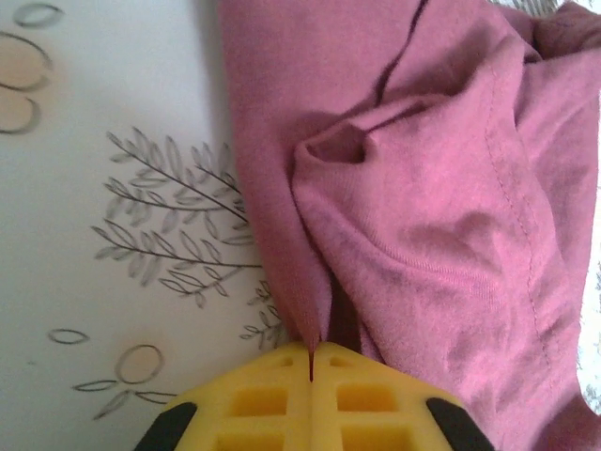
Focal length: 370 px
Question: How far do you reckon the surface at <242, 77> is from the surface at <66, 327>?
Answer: 2.4 inches

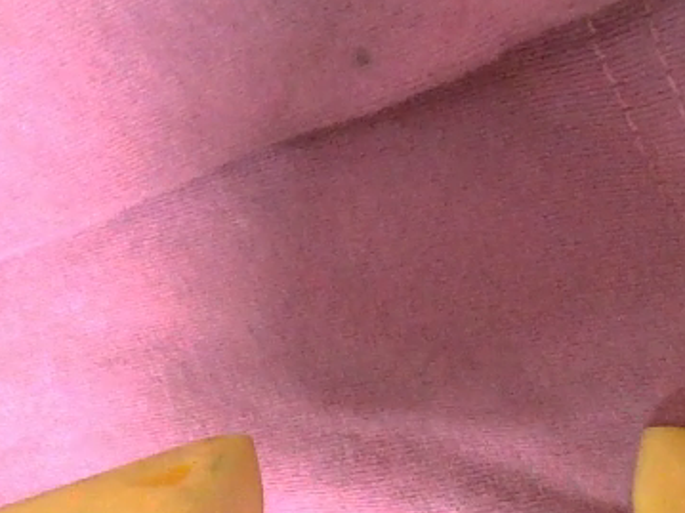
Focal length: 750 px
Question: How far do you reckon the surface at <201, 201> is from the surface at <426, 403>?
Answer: 1.7 inches

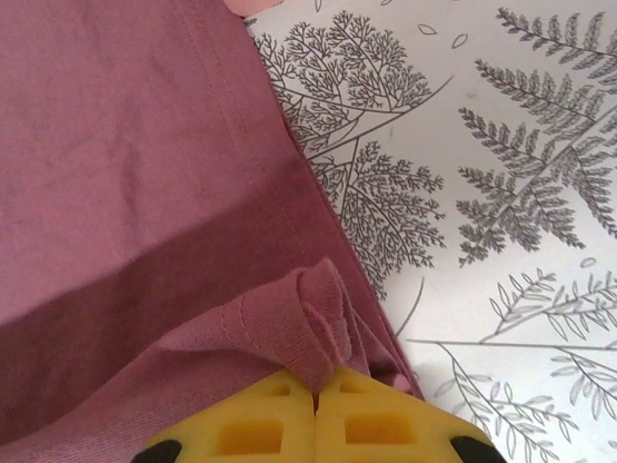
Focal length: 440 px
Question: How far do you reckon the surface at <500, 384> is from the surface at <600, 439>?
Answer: 1.4 inches

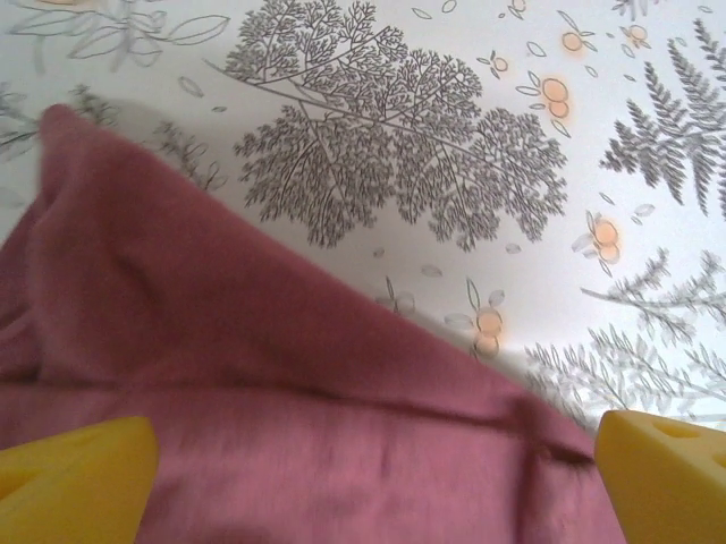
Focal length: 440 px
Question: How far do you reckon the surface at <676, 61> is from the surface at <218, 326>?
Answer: 8.5 inches

